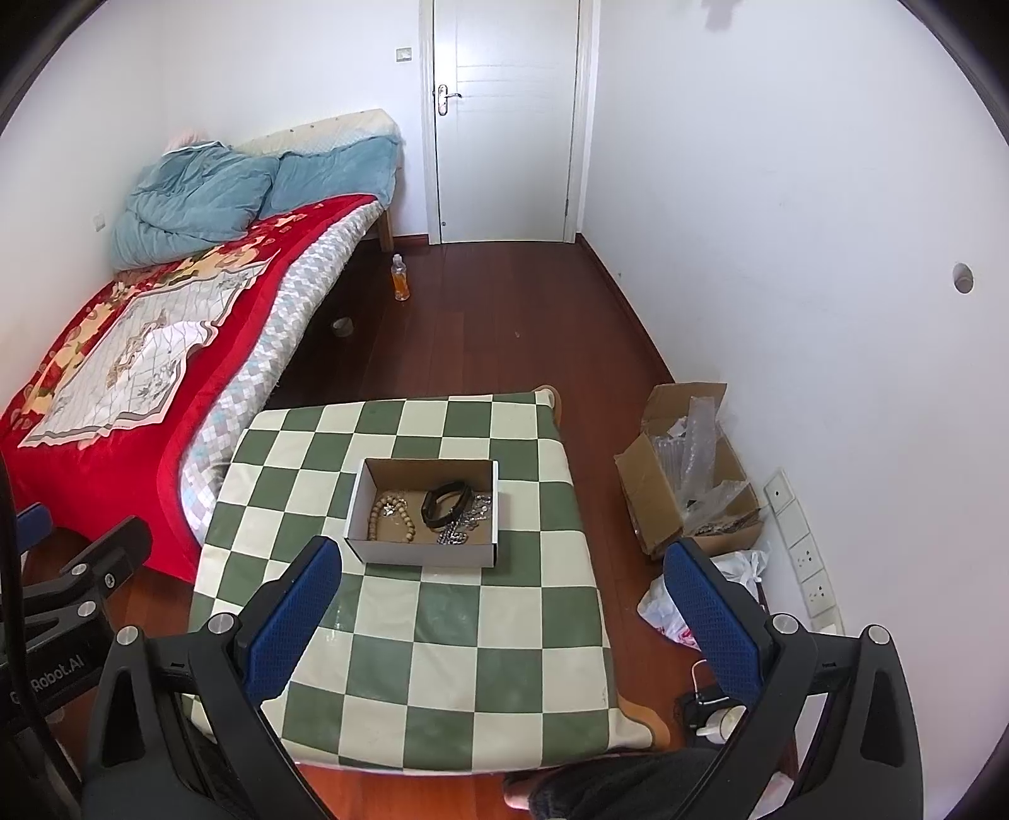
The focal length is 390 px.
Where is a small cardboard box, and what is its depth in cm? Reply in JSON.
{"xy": [411, 477], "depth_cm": 52.3}
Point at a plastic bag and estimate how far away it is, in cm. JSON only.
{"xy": [744, 568], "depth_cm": 66.8}
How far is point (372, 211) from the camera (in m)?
1.552
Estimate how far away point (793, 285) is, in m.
0.643
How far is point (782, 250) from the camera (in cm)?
65.3
